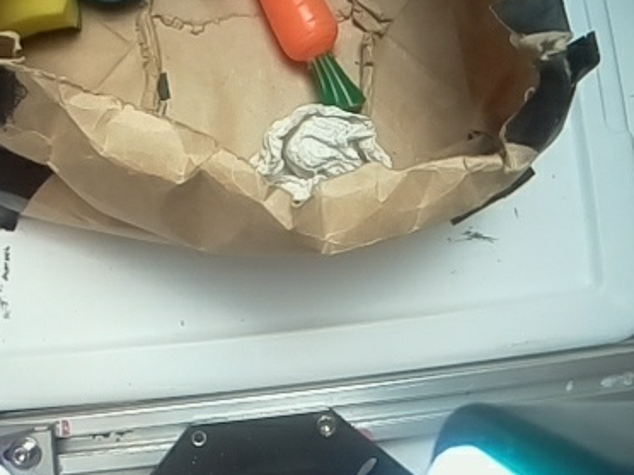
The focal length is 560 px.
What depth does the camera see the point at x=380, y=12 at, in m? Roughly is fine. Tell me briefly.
From the lens, the point at x=380, y=12 is about 0.30m away.
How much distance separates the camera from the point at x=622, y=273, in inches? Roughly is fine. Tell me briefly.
The camera is separated from the point at x=622, y=273 by 12in.
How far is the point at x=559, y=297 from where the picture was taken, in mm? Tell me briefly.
The camera is separated from the point at x=559, y=297 by 306mm.
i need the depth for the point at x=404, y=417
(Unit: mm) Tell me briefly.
From the lens, the point at x=404, y=417 is about 285mm away.
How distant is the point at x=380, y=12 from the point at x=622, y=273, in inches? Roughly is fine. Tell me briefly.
The segment joining the point at x=622, y=273 and the point at x=380, y=12 has a length of 7in.
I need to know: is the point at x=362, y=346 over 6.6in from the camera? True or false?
true
